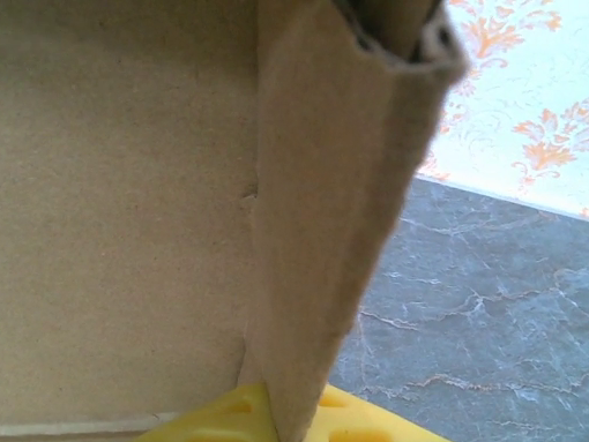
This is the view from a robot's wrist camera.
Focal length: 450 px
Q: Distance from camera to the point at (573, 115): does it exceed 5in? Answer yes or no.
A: Yes
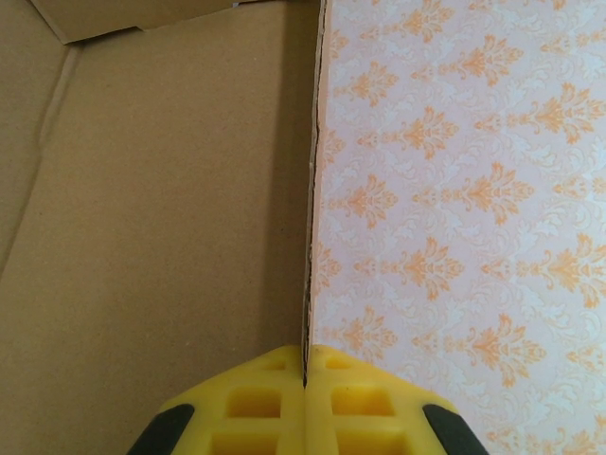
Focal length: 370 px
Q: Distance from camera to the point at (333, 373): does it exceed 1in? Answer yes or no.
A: Yes
